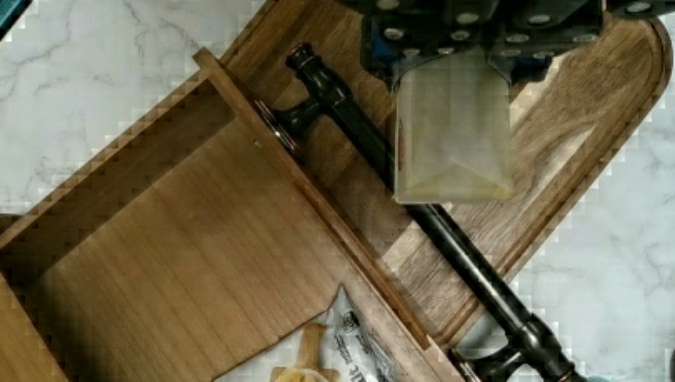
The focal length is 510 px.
the spot at pixel (57,302) z distance from camera ... 17.9 inches
distance from the spot at pixel (339,40) to the spot at pixel (580,281) ... 11.3 inches
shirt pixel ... Not found
board in view ... Yes
